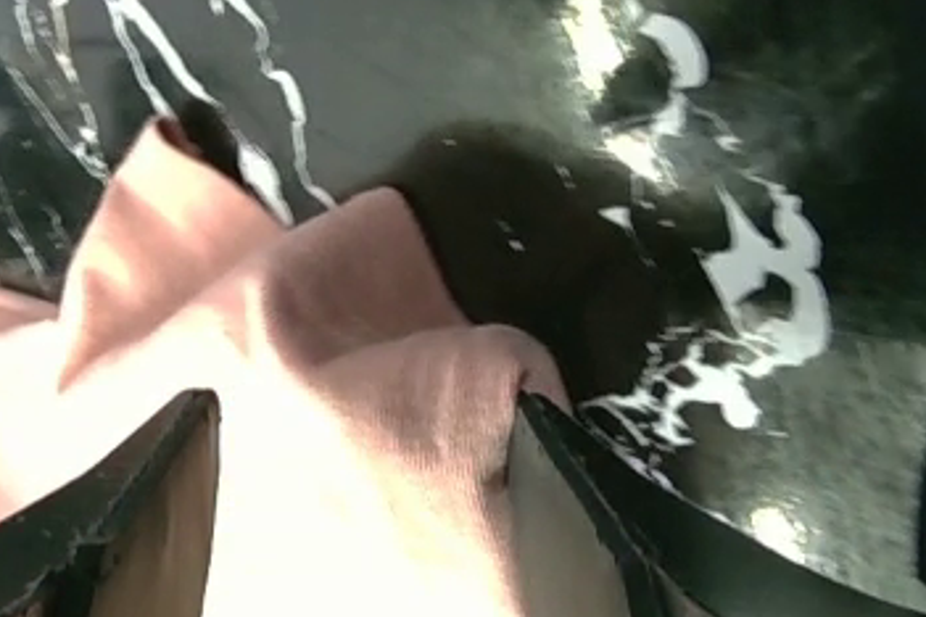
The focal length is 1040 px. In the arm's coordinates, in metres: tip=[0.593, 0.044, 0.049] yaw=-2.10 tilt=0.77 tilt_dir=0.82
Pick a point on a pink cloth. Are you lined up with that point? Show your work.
Pink cloth: at (394, 515)
Going straight down, the gripper lands at: (401, 371)
Error right in the image ≈ 0.005 m
Error up in the image ≈ -0.024 m
Image right, in the arm's axes = (cos(yaw), sin(yaw)) = (cos(-2.10), sin(-2.10)) = (-0.505, -0.863)
Image up, in the arm's axes = (-sin(yaw), cos(yaw)) = (0.863, -0.505)
Move = error right * image right + error up * image up = 0.005 * (-0.505, -0.863) + (-0.024) * (0.863, -0.505) = (-0.023, 0.008) m
New position = tip + move = (0.593, 0.044) + (-0.023, 0.008) = (0.570, 0.052) m
Distance to move = sqrt((-0.023)^2 + 0.008^2) = 0.024 m
Lined up (within 0.02 m)? 0.024 >= 0.02, so no
